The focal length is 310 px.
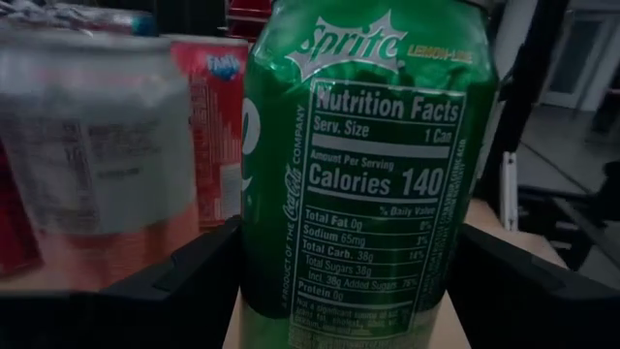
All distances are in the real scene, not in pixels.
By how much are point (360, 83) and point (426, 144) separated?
0.066 ft

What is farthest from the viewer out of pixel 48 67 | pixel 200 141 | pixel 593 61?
pixel 593 61

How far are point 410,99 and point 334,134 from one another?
0.69 inches

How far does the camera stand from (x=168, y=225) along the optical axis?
13.3 centimetres

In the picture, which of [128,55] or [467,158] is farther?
[128,55]

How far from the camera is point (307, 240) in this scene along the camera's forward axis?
0.080m

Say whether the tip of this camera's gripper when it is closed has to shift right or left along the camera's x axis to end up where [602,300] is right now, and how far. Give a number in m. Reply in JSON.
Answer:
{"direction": "right", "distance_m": 0.039}

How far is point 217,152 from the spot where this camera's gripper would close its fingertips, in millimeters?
121

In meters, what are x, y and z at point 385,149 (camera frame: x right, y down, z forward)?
(0.016, -0.006, 0.070)

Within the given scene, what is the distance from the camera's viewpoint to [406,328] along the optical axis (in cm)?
9.0

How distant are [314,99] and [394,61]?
0.018m

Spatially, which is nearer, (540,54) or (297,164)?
(297,164)

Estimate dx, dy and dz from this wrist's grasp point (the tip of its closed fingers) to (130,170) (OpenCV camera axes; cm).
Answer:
(-7.5, -2.2, 0.2)

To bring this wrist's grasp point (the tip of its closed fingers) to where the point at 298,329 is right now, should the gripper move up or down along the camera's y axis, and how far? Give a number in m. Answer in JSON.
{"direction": "down", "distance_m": 0.024}

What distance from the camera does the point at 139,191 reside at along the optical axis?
11.6 cm

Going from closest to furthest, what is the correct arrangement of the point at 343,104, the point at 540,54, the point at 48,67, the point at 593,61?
the point at 343,104, the point at 48,67, the point at 540,54, the point at 593,61

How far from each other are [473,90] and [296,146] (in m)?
0.041

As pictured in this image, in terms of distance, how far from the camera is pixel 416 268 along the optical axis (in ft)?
0.270

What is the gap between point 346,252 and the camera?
0.259 feet

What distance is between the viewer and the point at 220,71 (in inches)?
7.16

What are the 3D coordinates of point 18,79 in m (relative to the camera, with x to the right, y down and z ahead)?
(-0.095, -0.032, 0.101)

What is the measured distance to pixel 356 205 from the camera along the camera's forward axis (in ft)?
0.245

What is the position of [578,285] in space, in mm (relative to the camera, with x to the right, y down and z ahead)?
(53, 21, 61)

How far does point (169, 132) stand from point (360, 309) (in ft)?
0.311

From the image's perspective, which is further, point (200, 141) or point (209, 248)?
point (200, 141)

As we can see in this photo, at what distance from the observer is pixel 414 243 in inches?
3.12
